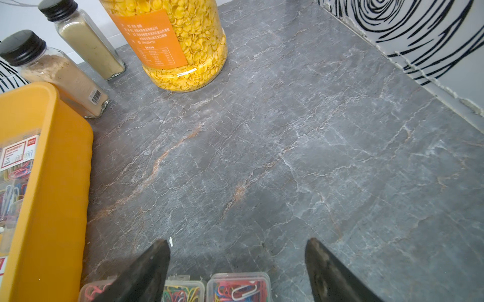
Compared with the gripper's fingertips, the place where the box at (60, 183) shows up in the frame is higher.
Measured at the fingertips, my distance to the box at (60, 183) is 7.5 in.
